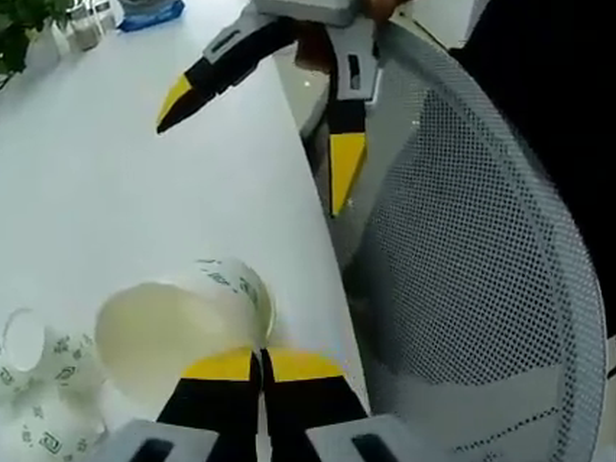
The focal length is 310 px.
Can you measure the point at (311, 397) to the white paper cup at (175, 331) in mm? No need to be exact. Somewhere around 51 millimetres.
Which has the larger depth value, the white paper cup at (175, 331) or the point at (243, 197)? The farther one is the point at (243, 197).
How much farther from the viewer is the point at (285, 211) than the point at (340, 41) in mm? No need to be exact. About 140 millimetres further away.
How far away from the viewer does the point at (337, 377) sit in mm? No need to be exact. 91 millimetres, roughly.
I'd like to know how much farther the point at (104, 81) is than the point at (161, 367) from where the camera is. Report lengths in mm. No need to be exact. Estimated 339 millimetres.
